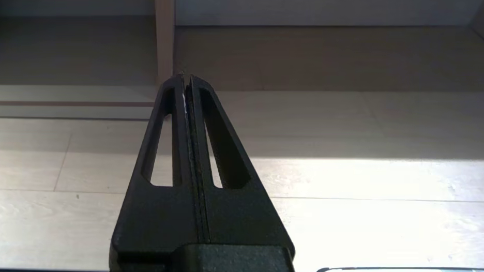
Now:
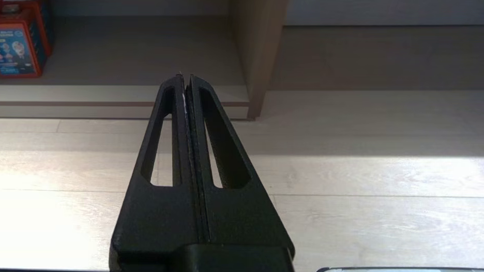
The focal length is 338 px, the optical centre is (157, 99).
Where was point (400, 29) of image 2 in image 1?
[338, 29]
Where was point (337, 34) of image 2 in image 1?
[273, 34]
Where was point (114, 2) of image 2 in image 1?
[50, 3]
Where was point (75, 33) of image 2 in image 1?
[9, 33]
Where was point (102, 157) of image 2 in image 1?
[10, 155]
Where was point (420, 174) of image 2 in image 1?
[320, 176]
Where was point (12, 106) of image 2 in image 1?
out of view
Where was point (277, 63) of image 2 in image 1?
[205, 64]
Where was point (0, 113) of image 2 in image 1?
out of view
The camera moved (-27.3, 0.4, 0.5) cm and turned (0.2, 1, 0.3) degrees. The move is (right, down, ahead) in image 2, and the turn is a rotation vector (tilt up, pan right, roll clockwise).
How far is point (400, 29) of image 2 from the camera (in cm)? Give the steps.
In image 1: (338, 29)
Lens distortion: small
Without the rotation = (338, 29) rotated by (-0.2, -1, -0.3) degrees = (330, 30)
Parallax in x = 330 - 400 = -70 px
Pixels from centre = 330 - 157 = 173 px
Depth = (focal length · move right - pixels from centre · move ahead) / parallax = (338 · (-27.3) - 173 · 0.5) / (-70) = (-9227.4 - 86.5) / (-70) = -9313.9 / (-70) = 133.1 cm
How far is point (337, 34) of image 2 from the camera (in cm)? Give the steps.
In image 1: (273, 34)
Lens distortion: small
Without the rotation = (273, 34) rotated by (-0.2, -1, -0.3) degrees = (266, 35)
Parallax in x = 266 - 337 = -71 px
Pixels from centre = 266 - 157 = 109 px
Depth = (focal length · move right - pixels from centre · move ahead) / parallax = (338 · (-27.3) - 109 · 0.5) / (-71) = (-9227.4 - 54.5) / (-71) = -9281.9 / (-71) = 130.7 cm
